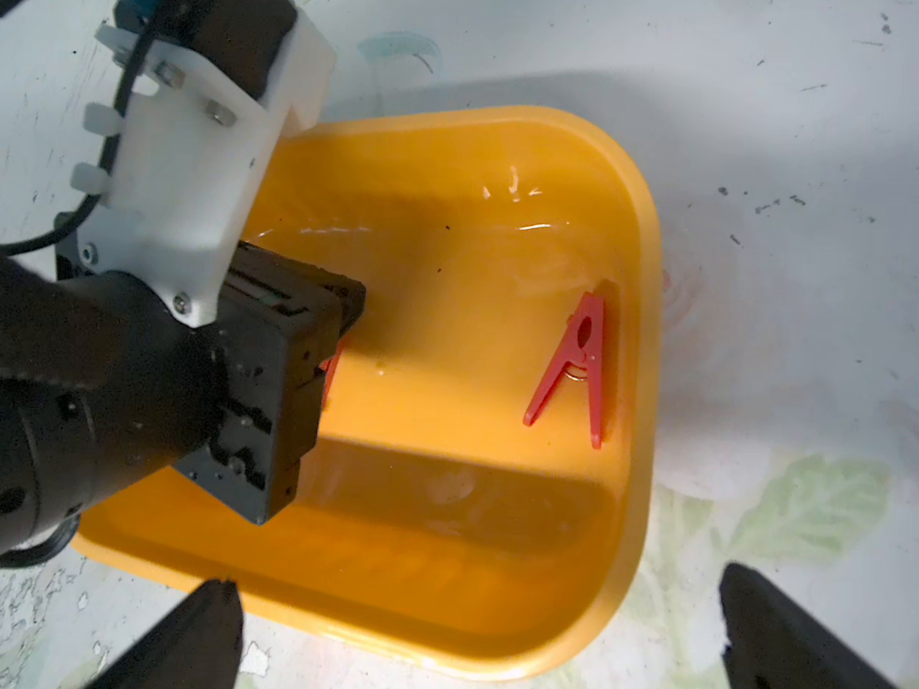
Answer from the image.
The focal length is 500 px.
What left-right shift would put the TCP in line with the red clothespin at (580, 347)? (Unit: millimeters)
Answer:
45 mm right to line up with the red clothespin at (580, 347).
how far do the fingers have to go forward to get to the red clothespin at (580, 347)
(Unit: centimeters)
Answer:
I'd say 11.1 cm.
